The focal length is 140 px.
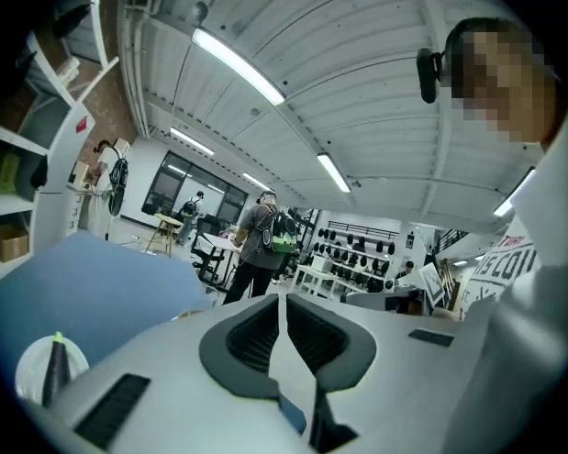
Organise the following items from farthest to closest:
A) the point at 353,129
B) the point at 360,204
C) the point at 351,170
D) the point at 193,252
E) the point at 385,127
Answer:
the point at 360,204 → the point at 351,170 → the point at 193,252 → the point at 353,129 → the point at 385,127

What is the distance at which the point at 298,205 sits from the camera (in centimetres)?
516.5

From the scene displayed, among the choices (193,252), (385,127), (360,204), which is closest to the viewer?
(385,127)

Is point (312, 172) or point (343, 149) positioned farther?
point (312, 172)

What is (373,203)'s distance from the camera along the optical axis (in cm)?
344.4

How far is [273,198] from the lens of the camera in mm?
1555

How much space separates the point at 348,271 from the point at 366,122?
2.94 meters

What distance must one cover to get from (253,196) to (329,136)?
12.233ft

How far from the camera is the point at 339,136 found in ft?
6.05

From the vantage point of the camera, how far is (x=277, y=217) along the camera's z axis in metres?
1.37

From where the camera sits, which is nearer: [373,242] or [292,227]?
[292,227]

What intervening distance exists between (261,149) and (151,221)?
3911 mm

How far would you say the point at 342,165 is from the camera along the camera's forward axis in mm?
2533

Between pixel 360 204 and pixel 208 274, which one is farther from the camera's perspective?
pixel 360 204

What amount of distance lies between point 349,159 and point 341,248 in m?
2.06

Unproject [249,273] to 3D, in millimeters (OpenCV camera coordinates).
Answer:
(-360, 486, 1368)

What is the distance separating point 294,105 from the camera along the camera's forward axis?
1.57m

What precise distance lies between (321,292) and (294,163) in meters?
3.00

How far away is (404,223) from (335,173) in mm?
2353

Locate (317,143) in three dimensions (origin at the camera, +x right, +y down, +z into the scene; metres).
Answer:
(0.576, -1.449, 2.161)

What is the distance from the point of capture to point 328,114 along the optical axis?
1534 millimetres

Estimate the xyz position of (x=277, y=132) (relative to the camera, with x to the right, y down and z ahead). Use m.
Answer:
(-0.111, -1.727, 2.238)

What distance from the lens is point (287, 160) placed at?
10.119 ft
